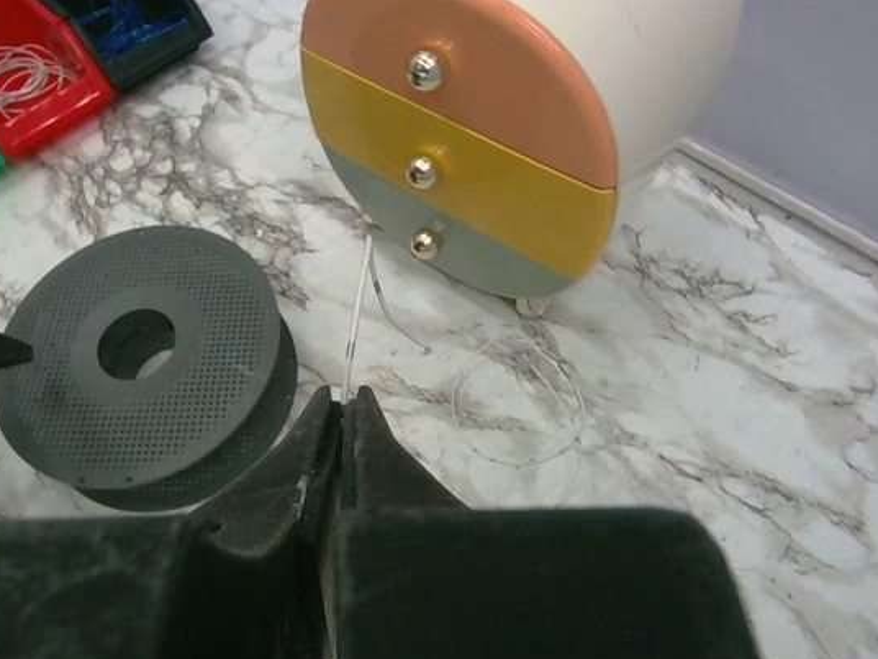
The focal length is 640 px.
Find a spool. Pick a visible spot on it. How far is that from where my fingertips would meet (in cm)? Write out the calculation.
Where the fingertips would meet: at (351, 402), depth ≈ 14.9 cm
Spool: at (154, 390), depth ≈ 41.6 cm
Forward = object depth - fingertip depth = 41.6 - 14.9 = 26.7 cm
Right of the fingertips ≈ -13.8 cm
Down from the fingertips ≈ 2.8 cm
Total distance = sqrt(forward^2 + right^2 + down^2) = sqrt(26.7^2 + (-13.8)^2 + 2.8^2) = 30.2 cm
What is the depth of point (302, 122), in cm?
62.6
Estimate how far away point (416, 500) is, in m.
0.08
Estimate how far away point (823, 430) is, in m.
0.44
